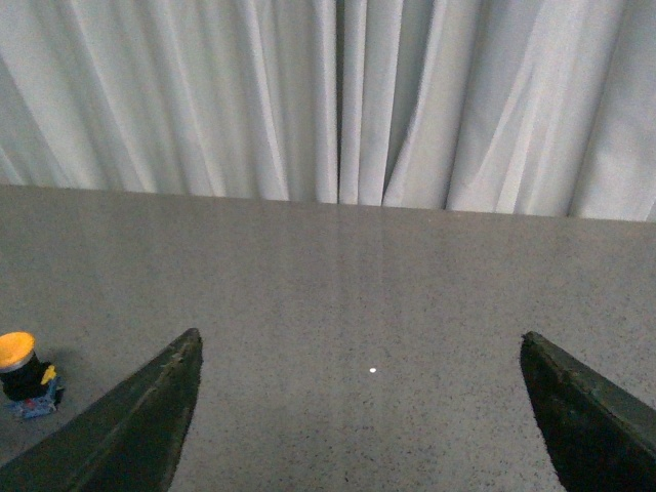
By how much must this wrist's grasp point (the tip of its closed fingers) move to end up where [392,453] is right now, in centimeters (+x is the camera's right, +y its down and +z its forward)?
(4.1, 13.4, 21.3)

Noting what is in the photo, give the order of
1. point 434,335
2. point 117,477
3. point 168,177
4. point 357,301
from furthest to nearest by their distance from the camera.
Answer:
point 168,177 → point 357,301 → point 434,335 → point 117,477

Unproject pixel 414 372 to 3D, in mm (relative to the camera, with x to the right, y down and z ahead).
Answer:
(80, 113, 378)

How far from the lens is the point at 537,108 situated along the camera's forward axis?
1.726 feet

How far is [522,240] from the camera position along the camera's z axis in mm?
565

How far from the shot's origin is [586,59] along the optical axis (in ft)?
1.656

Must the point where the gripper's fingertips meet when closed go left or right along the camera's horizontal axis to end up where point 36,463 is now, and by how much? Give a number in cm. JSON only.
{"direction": "left", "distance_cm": 5.0}

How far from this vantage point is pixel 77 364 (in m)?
0.402

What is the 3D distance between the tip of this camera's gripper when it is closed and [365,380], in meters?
0.289

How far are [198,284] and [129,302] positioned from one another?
80mm

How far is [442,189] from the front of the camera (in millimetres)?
644

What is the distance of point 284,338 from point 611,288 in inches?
14.93

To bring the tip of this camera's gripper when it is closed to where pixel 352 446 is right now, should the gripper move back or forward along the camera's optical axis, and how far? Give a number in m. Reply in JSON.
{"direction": "forward", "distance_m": 0.219}

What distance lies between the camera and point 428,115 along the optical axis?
0.572 meters

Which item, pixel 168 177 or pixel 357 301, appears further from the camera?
pixel 168 177

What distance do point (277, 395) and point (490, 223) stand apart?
0.414 m

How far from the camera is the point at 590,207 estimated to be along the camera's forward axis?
59.4 centimetres

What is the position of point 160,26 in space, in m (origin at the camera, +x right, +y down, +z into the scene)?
(-0.240, -0.321, 0.577)

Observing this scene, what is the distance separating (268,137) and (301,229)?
6.10 inches

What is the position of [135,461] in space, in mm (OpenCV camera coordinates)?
(-34, 37, 71)

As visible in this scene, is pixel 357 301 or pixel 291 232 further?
pixel 291 232

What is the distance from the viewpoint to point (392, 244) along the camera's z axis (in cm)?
57.1

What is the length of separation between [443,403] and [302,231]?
33.7cm

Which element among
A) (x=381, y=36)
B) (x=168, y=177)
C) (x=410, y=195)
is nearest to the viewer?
(x=381, y=36)

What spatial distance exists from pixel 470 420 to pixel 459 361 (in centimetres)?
6.4

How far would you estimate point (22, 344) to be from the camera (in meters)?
0.329

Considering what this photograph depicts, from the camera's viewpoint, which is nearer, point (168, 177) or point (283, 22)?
point (283, 22)
